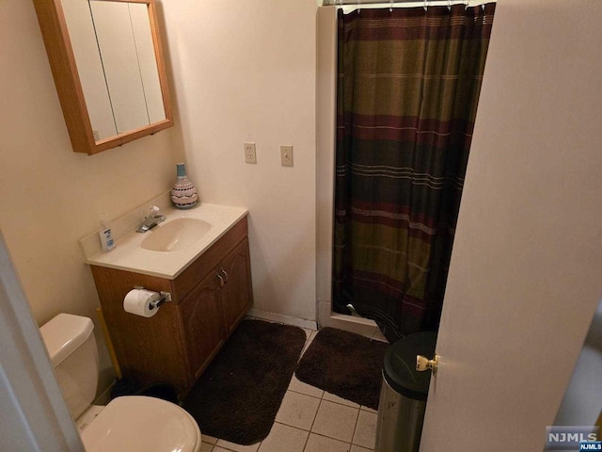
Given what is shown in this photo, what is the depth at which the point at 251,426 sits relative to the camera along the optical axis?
1.82m

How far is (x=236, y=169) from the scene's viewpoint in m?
2.15

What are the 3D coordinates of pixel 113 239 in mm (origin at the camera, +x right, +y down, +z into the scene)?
(-895, 65, 1832)

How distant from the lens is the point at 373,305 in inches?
92.1

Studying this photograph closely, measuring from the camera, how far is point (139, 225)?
6.57 feet

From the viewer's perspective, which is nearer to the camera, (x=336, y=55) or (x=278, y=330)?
(x=336, y=55)

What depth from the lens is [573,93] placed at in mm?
382

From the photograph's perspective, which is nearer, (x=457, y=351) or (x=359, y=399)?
(x=457, y=351)

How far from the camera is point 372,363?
2154mm

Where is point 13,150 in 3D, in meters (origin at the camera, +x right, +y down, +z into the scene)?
(-1.03, -0.27, 1.37)

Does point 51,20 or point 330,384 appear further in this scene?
point 330,384

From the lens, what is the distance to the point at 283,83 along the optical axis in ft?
6.17

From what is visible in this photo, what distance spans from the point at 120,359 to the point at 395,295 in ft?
4.95

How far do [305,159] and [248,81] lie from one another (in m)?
0.48

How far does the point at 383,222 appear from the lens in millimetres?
2098

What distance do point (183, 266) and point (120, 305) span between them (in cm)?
39

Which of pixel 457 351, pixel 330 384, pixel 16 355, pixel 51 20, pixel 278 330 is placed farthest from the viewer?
pixel 278 330

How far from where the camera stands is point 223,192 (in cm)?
224

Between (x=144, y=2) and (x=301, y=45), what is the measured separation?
0.75 meters

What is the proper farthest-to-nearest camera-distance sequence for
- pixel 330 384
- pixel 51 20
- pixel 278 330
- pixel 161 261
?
pixel 278 330 → pixel 330 384 → pixel 161 261 → pixel 51 20

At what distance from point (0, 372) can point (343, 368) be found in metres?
1.90

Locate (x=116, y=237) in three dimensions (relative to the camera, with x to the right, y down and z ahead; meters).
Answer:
(-0.90, 0.06, 1.87)

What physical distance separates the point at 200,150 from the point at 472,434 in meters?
1.91
